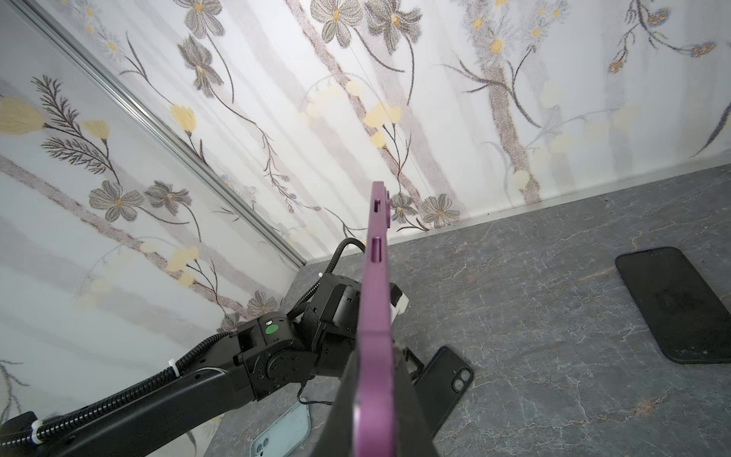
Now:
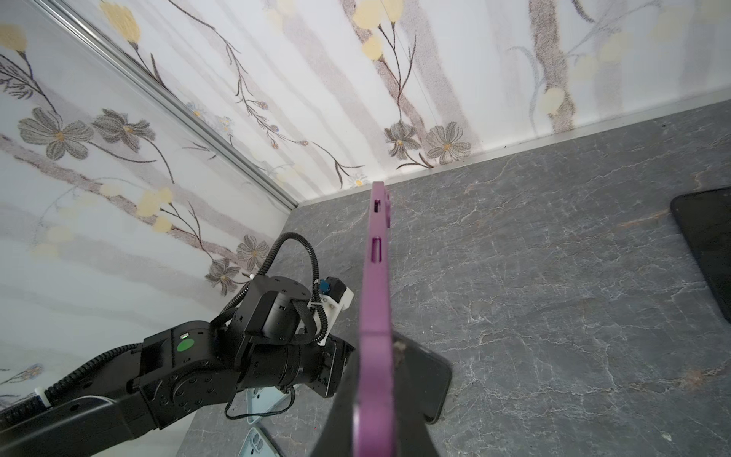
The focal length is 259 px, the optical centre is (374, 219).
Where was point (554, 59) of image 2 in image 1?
[517, 151]
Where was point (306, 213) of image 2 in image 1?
[313, 270]
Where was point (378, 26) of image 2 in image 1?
[382, 126]
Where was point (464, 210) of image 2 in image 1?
[455, 267]
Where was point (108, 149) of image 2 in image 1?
[153, 213]
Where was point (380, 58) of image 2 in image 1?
[384, 147]
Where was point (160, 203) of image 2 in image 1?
[187, 260]
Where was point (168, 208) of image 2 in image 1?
[193, 264]
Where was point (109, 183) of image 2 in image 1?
[148, 242]
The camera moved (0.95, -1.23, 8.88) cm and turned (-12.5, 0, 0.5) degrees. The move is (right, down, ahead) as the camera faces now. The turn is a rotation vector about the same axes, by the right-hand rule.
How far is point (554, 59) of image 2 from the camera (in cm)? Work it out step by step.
Same point in image 1: (517, 151)
Lens distortion: small, but non-square pixels can throw off triangulation
Estimated depth ~ 42.0 cm
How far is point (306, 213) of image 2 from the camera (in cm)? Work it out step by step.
Same point in image 1: (313, 270)
Lens distortion: small
Corrected for the turn = (313, 270) rotated by (12.5, 0, -0.5) degrees = (314, 213)
Shift in x = 314 - 306 = 8 px, too small to triangulate
Estimated depth ~ 85.6 cm
